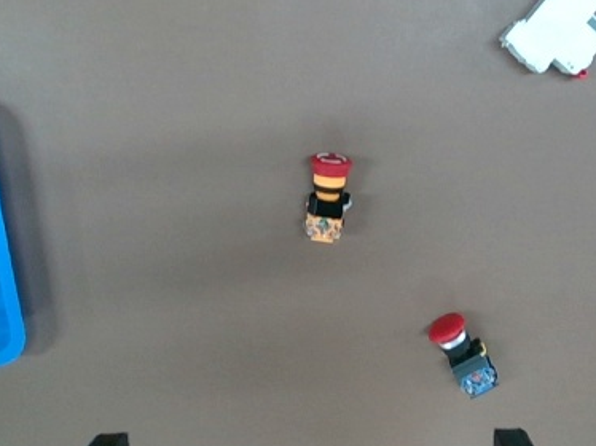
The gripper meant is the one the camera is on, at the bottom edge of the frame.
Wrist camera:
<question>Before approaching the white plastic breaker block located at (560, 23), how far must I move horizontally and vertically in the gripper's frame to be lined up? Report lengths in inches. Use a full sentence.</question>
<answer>The gripper should go 7.2 inches to the right and 7.0 inches up.</answer>
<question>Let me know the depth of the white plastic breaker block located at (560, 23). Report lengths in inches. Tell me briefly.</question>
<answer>That's 19.8 inches.</answer>
